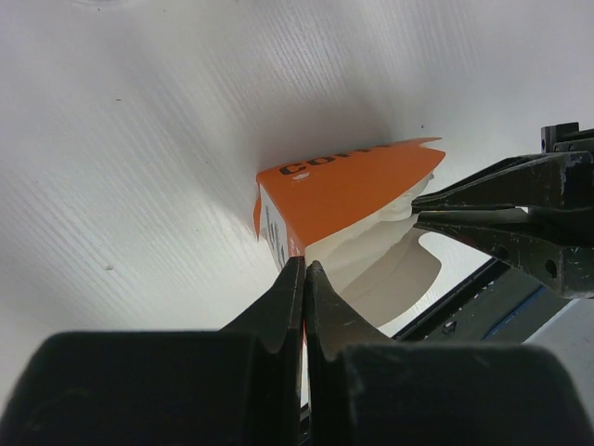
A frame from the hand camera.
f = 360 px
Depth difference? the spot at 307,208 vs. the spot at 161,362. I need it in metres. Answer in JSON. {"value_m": 0.133}
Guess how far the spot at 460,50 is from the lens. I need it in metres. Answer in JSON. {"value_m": 0.284}
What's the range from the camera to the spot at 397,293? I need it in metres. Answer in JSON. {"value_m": 0.191}
